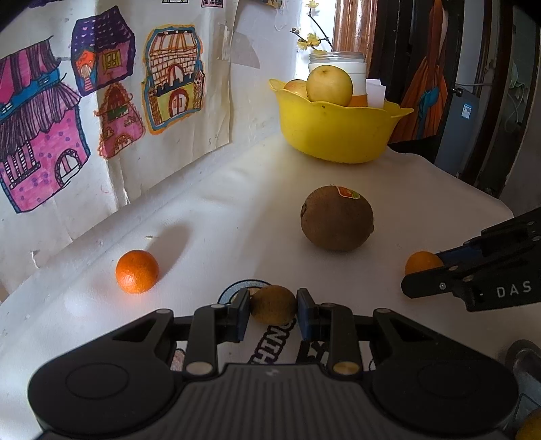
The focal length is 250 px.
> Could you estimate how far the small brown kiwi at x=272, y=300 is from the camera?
14.3 cm
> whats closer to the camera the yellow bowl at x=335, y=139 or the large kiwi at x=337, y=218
the large kiwi
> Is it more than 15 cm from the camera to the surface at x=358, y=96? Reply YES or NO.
YES
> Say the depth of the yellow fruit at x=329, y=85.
23.7 cm
